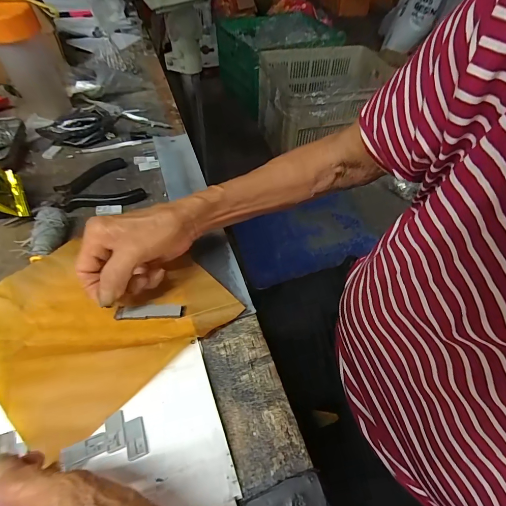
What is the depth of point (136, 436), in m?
0.235
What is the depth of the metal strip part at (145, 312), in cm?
30.5
